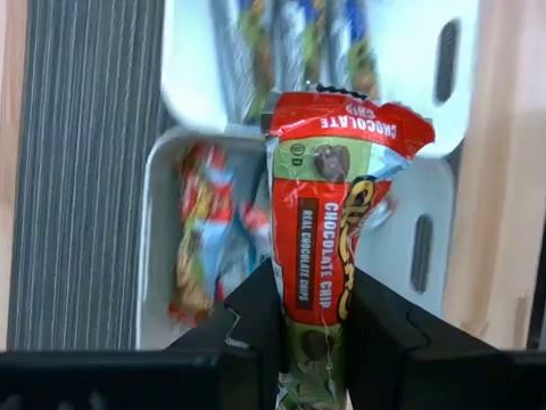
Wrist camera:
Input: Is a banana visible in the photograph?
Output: No, there is none.
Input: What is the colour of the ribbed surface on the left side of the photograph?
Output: The ribbed surface is dark grey.
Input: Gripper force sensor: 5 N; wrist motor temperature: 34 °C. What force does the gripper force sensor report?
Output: The gripper force sensor reports 5 N.
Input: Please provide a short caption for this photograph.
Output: Gripper holding a wrapped chocolate chip bar
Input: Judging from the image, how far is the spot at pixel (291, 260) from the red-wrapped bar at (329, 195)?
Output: 1.6cm
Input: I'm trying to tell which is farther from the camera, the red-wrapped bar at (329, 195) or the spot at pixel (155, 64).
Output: the spot at pixel (155, 64)
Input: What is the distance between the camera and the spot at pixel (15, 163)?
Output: 23.3cm
